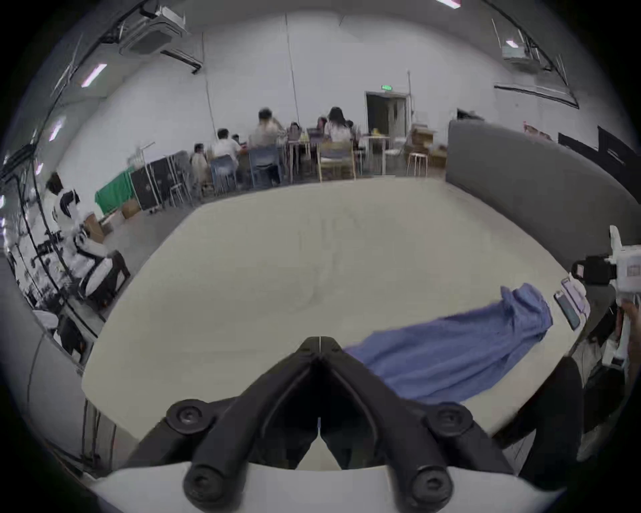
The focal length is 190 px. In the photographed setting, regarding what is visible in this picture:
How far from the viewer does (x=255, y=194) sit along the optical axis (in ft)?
4.18

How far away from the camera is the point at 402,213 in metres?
0.80

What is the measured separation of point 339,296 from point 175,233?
1069 millimetres

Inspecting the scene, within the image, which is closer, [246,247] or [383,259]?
[383,259]

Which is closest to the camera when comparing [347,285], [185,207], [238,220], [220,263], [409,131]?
[347,285]

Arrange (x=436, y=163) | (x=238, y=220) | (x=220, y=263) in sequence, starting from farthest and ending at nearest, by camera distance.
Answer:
1. (x=436, y=163)
2. (x=238, y=220)
3. (x=220, y=263)

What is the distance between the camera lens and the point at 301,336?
1.273ft

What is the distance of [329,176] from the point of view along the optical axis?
3.49 m

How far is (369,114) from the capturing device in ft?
16.61

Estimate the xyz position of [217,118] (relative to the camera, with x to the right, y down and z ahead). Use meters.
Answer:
(-3.116, -4.188, 4.169)

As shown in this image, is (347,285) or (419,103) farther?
(419,103)

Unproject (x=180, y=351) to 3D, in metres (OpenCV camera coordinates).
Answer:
(-0.350, 0.235, 0.353)

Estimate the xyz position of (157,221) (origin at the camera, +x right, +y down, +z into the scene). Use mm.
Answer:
(-3391, -736, 2935)

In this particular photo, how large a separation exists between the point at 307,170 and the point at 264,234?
13.055 feet

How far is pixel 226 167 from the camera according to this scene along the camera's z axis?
2773 millimetres

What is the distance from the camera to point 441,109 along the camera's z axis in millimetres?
4487

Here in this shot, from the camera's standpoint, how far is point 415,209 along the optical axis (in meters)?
0.83

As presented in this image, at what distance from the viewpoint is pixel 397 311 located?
1.345 feet

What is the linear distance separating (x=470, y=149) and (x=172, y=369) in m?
1.78

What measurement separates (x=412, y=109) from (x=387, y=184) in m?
6.15

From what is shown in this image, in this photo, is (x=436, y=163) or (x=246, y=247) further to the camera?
(x=436, y=163)

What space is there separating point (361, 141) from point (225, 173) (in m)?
3.12

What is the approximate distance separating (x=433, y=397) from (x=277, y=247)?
24.79 inches
